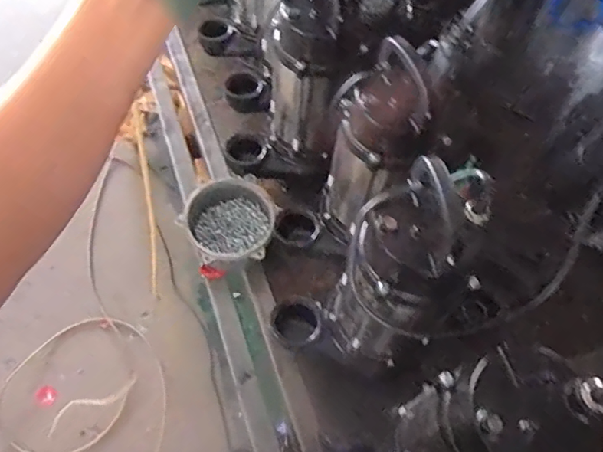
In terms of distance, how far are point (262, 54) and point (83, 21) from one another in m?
0.61

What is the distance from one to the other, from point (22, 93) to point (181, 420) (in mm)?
1360

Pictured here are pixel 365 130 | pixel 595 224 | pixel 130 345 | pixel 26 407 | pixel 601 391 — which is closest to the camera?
pixel 601 391

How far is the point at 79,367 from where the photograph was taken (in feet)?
5.25

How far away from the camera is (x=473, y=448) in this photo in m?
0.45

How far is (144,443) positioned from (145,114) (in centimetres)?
117.5

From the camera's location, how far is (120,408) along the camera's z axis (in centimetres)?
149.8

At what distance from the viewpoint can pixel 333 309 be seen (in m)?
0.72

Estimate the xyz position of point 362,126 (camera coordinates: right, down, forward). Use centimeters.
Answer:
(7.4, -12.2, 61.8)

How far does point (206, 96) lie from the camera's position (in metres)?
1.02

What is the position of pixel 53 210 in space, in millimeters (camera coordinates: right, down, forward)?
(-200, -13, 388)

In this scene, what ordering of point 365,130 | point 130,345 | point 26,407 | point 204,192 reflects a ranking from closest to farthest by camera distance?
point 365,130 < point 204,192 < point 26,407 < point 130,345

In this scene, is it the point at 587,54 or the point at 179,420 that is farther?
the point at 179,420

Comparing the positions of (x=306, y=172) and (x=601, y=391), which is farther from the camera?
(x=306, y=172)

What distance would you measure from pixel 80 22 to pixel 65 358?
1504mm

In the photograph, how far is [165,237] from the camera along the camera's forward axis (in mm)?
1674

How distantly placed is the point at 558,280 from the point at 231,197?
1.996 ft

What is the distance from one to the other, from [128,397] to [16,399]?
335 millimetres

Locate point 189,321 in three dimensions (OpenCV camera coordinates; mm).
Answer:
(-379, 323, 1660)

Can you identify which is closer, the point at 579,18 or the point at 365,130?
the point at 365,130

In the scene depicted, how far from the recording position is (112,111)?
1.270 ft

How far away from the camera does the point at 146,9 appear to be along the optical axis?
36.9 cm

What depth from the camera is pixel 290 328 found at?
2.373 feet
